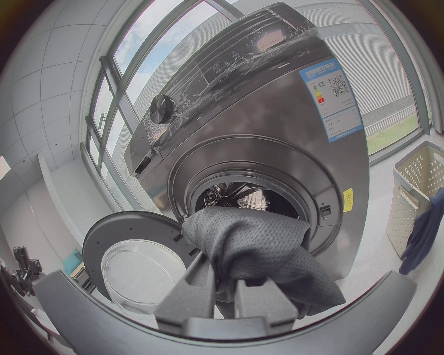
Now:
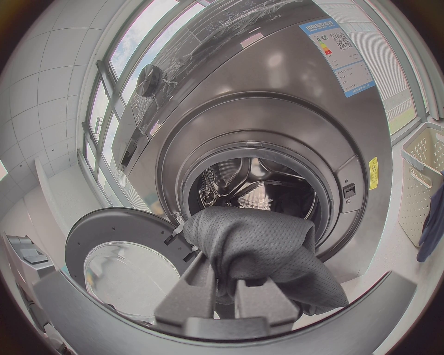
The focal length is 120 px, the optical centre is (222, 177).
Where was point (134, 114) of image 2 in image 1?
[148, 135]
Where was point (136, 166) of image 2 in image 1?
[149, 176]
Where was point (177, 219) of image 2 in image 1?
[184, 220]
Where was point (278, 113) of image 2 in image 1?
[269, 152]
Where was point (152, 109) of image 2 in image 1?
[165, 135]
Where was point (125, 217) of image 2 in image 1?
[141, 219]
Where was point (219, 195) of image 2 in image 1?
[220, 196]
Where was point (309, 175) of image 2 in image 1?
[290, 198]
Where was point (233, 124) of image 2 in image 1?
[233, 156]
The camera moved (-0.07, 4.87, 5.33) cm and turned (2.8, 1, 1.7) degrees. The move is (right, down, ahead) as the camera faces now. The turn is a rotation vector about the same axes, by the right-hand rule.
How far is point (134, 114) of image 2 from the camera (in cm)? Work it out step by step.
Same point in image 1: (148, 135)
Lens distortion: too large to triangulate
Depth by eye ≈ 19.9 cm
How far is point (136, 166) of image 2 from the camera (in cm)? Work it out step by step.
Same point in image 1: (149, 176)
Lens distortion: too large to triangulate
Depth by eye ≈ 27.6 cm
